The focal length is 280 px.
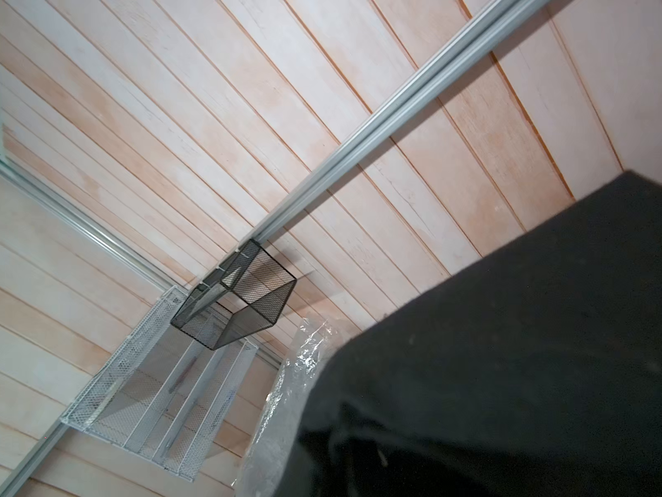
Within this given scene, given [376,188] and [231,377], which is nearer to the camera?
[376,188]

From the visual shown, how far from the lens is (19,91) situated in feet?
1.87

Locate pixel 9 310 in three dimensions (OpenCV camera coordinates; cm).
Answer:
(-74.0, 13.2, 64.4)

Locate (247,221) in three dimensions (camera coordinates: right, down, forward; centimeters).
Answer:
(-18.3, -5.5, 60.8)

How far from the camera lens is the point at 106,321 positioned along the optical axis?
73.9 cm

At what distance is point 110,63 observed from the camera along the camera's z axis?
467mm

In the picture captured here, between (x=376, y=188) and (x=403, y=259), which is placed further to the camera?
(x=403, y=259)

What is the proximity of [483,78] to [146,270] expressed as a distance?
2.998 ft

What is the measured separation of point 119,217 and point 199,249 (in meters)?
0.24

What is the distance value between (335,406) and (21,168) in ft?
3.60

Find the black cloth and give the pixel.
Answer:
(554, 345)

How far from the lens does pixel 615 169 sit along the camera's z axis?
1.066 feet

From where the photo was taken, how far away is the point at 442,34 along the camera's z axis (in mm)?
297

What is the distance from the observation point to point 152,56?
0.44 metres

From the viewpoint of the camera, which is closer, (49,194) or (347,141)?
(347,141)

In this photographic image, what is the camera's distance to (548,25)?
26.9 cm

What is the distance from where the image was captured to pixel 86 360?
27.21 inches

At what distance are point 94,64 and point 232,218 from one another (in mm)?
332
